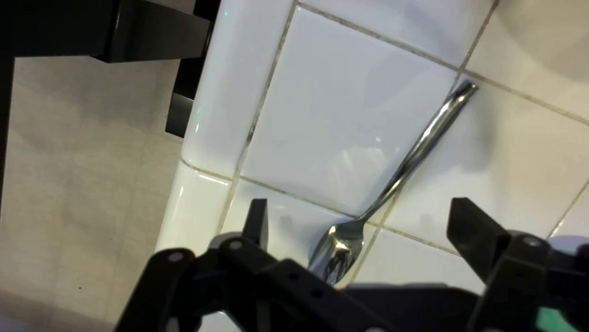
distance from camera to point 150,211 (inches)? Number only.
51.8

the depth at point 491,309 (inches)? Number only.
3.0

How much distance lies between point 167,186 and point 105,88, point to point (inches)? Number only.
15.7

How far away does point 191,203 sit from the point where this was shot (inches)? Number only.
9.2

Compute the depth of point 14,235 in camera coordinates. Measure in inches. Number only.
54.5

Could you check which is nearer to the camera, point 213,71 or point 105,88?
point 213,71

What's the depth of point 167,186 in this frame (inches)? Number only.
50.2

